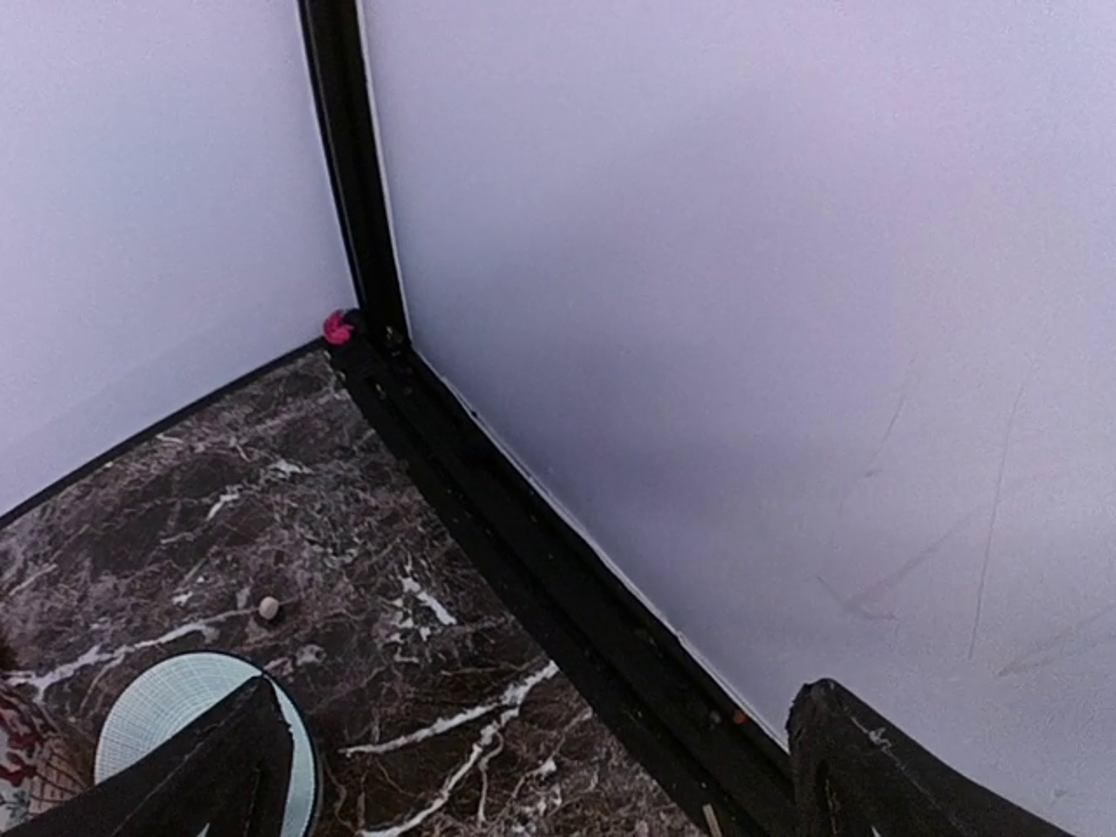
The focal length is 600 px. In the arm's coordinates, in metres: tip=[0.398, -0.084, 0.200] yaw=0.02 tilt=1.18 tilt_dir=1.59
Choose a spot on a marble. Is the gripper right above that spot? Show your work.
Marble: pixel (211, 506)
Spot straight below the gripper: (547, 810)
Error right in the picture ≈ -0.215 m
Error up in the picture ≈ 0.163 m
Picture right, in the arm's axes = (cos(yaw), sin(yaw)) = (cos(0.02), sin(0.02)) = (1.000, 0.020)
Picture up, in the arm's axes = (-sin(yaw), cos(yaw)) = (-0.020, 1.000)
Move = error right * picture right + error up * picture up = -0.215 * (1.000, 0.020) + 0.163 * (-0.020, 1.000) = (-0.218, 0.159) m
New position = tip + move = (0.398, -0.084) + (-0.218, 0.159) = (0.180, 0.075) m
Distance to move = sqrt((-0.218)^2 + 0.159^2) = 0.270 m
Lined up (within 0.02 m)? 0.270 >= 0.02, so no
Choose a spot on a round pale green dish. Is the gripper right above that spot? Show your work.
Round pale green dish: pixel (166, 703)
Spot straight below the gripper: (547, 810)
Error right in the picture ≈ -0.175 m
Error up in the picture ≈ 0.024 m
Picture right, in the arm's axes = (cos(yaw), sin(yaw)) = (cos(0.02), sin(0.02)) = (1.000, 0.020)
Picture up, in the arm's axes = (-sin(yaw), cos(yaw)) = (-0.020, 1.000)
Move = error right * picture right + error up * picture up = -0.175 * (1.000, 0.020) + 0.024 * (-0.020, 1.000) = (-0.175, 0.021) m
New position = tip + move = (0.398, -0.084) + (-0.175, 0.021) = (0.223, -0.063) m
Distance to move = sqrt((-0.175)^2 + 0.021^2) = 0.176 m
Lined up (within 0.02 m)? 0.176 >= 0.02, so no
